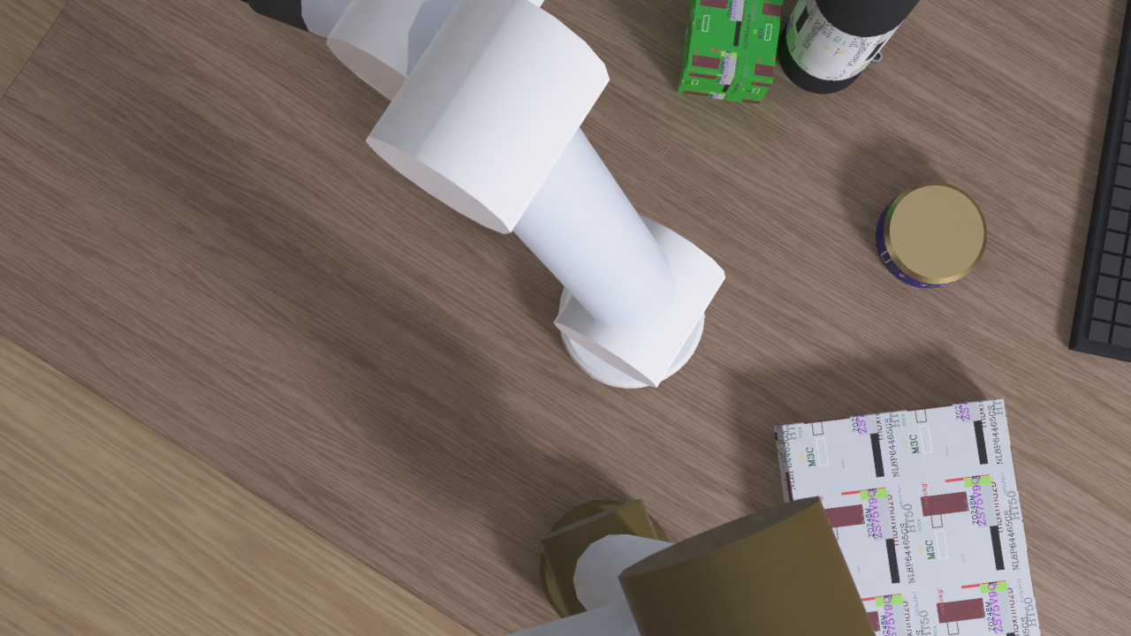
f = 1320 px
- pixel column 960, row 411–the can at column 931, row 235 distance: 14.4 centimetres
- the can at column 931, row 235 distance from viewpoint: 107.8 centimetres
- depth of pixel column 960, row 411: 106.0 centimetres
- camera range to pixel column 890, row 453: 105.5 centimetres
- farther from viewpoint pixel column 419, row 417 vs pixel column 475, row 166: pixel column 419, row 417
